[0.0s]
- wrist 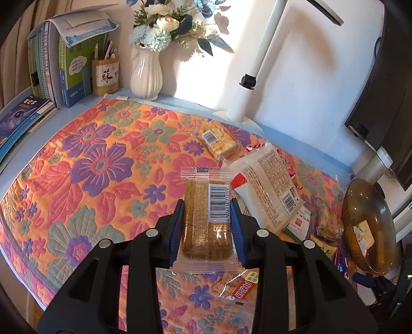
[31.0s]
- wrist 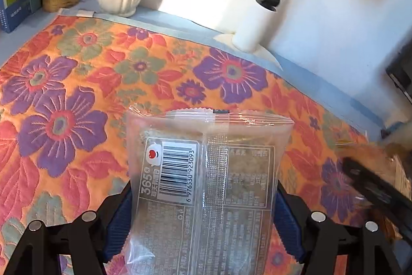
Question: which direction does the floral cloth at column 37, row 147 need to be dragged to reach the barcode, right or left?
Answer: Right

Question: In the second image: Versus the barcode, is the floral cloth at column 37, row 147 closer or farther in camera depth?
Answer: Farther

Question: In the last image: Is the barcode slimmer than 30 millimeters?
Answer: Yes

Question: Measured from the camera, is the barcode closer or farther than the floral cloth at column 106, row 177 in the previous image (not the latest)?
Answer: Closer

